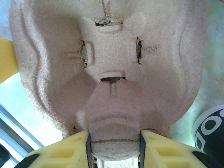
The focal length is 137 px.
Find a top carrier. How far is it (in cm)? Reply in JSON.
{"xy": [108, 70], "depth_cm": 11.7}
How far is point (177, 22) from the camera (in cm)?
7.4
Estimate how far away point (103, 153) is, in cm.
8.4
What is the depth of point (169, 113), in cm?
8.3
